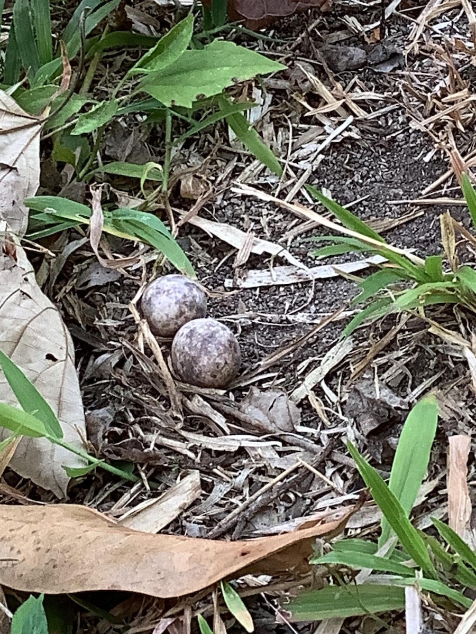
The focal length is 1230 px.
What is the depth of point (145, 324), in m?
0.431
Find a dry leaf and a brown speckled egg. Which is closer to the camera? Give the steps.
Dry leaf: pixel (243, 238), depth ≈ 46.6 cm
Brown speckled egg: pixel (206, 354), depth ≈ 40.8 cm
Depths: 40.8 < 46.6
Answer: brown speckled egg
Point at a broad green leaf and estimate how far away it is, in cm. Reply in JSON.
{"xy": [411, 457], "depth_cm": 36.0}
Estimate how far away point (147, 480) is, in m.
0.389
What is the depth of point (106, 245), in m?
0.455
